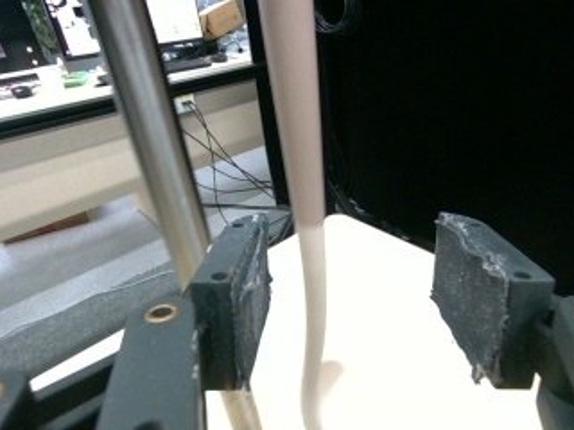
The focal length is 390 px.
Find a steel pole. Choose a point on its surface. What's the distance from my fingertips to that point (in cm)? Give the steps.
Where the fingertips would meet: pixel (354, 241), depth ≈ 11.4 cm
Steel pole: pixel (151, 135), depth ≈ 13.2 cm
Forward = object depth - fingertip depth = 13.2 - 11.4 = 1.8 cm
Right of the fingertips ≈ -6.7 cm
Down from the fingertips ≈ -3.5 cm
Straight-line distance = √(forward² + right² + down²) = √(1.8² + (-6.7)² + (-3.5)²) = 7.8 cm
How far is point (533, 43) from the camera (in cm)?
86.0
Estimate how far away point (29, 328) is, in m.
1.470
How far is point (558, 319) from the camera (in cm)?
6.9
